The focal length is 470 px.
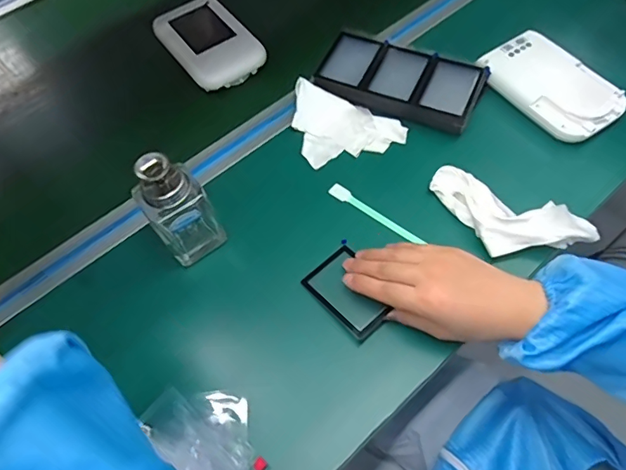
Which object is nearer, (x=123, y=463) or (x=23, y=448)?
(x=23, y=448)

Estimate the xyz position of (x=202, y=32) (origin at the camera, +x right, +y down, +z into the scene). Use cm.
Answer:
(-14.1, -25.8, 60.3)

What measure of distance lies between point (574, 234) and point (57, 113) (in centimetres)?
78.9

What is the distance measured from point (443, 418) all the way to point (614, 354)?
0.673ft

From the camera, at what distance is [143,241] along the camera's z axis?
1.536 feet

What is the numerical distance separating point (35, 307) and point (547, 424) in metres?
0.497

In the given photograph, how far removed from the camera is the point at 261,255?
49.5 cm

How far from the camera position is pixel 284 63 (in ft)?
2.627

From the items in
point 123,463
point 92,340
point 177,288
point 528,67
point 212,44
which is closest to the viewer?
point 123,463

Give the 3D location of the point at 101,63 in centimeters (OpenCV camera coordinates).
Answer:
(-36.4, -29.4, 81.7)

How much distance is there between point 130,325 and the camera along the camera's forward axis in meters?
0.443

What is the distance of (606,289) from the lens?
334 mm

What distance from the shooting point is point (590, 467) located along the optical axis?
0.429 m

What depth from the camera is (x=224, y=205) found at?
0.492 metres

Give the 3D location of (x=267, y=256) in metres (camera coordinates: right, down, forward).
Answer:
(-0.048, 0.022, 0.496)

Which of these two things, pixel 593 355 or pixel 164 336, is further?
pixel 164 336

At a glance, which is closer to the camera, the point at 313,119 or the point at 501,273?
the point at 501,273

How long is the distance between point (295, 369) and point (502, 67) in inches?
16.06

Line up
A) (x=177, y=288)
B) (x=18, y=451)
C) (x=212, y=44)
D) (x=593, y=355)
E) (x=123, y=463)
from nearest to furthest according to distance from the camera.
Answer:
(x=18, y=451) → (x=123, y=463) → (x=593, y=355) → (x=177, y=288) → (x=212, y=44)

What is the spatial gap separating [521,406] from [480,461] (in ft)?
0.279

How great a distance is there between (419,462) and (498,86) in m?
0.424

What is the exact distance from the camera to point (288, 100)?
1.854ft

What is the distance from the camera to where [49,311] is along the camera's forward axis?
407 millimetres
